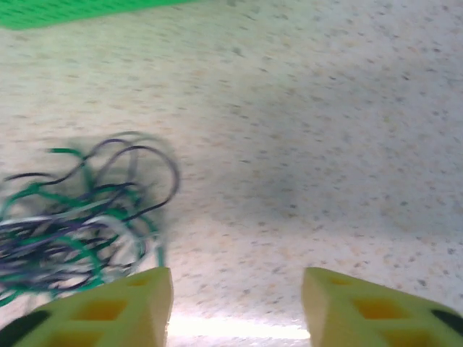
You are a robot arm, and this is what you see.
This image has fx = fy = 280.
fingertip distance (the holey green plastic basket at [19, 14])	7.7 in.
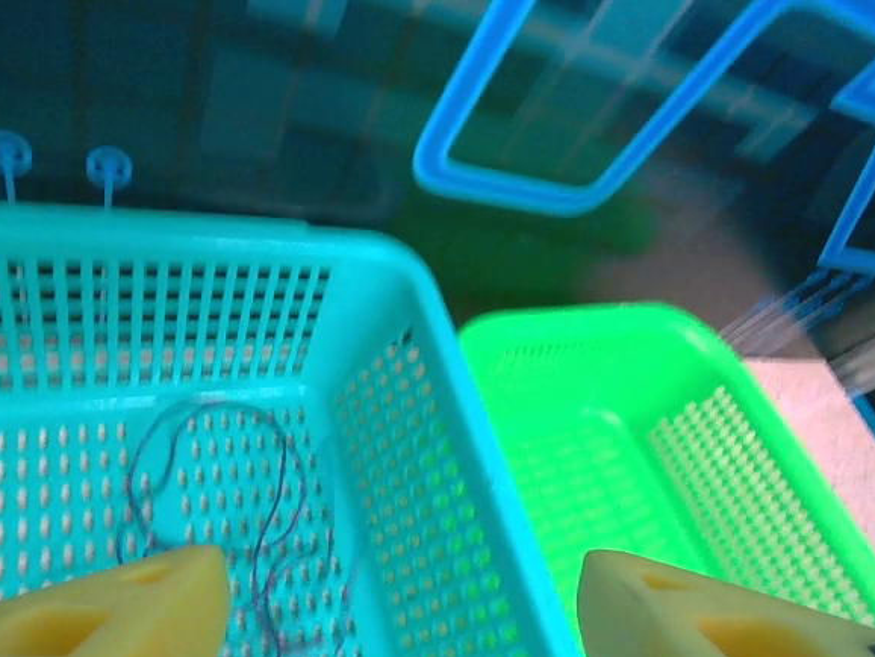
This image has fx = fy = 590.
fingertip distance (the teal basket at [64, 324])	9.5 in.
